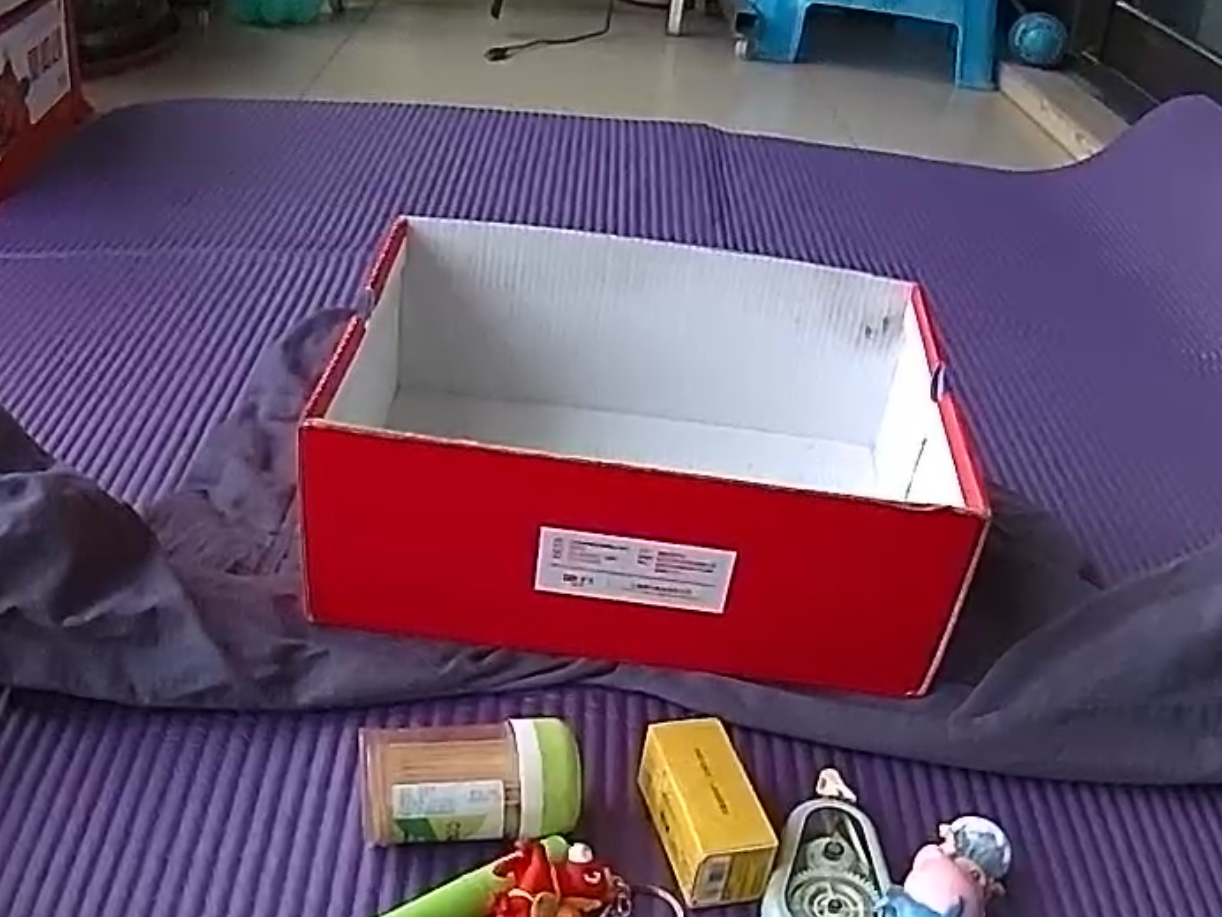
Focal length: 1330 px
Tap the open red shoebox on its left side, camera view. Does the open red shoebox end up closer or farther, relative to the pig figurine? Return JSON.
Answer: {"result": "closer"}
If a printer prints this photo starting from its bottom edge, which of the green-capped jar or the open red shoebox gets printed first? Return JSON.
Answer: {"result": "the green-capped jar"}
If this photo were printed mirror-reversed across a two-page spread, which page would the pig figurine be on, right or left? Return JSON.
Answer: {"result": "left"}
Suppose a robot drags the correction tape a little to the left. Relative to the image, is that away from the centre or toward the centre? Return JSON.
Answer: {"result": "toward the centre"}
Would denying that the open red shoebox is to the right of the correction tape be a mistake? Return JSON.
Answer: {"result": "no"}
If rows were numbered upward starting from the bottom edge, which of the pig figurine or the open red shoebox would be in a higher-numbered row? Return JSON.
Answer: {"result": "the open red shoebox"}
